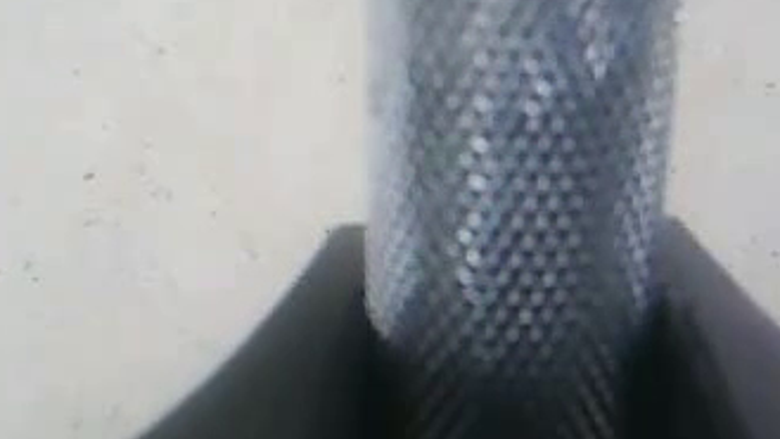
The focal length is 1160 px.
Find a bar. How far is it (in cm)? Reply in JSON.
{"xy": [520, 183], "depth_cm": 9.1}
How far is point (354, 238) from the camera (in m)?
0.12
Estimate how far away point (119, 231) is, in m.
0.25
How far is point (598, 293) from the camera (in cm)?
9.5
